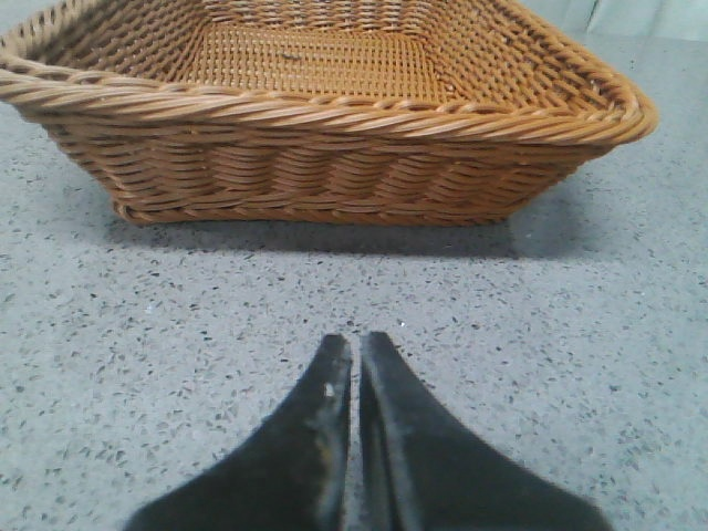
In the wrist-mounted camera's picture, how far above or below the tool's aim does the brown basket at 350,111 appear? Round it.
Move 5 centimetres up.
if the hand moves 4 centimetres straight ahead, does it still fall short of the brown basket at 350,111
Yes
